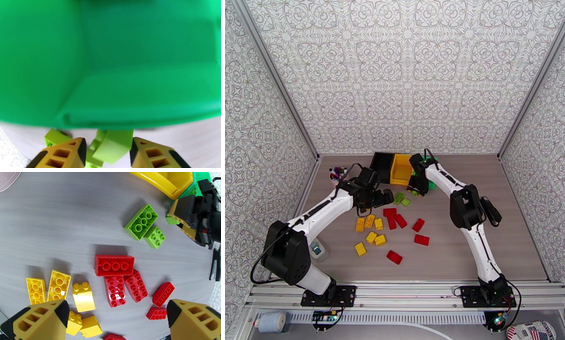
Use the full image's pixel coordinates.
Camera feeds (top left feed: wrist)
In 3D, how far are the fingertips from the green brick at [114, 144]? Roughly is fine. Something like 0.03 m.
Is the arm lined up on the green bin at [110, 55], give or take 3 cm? No
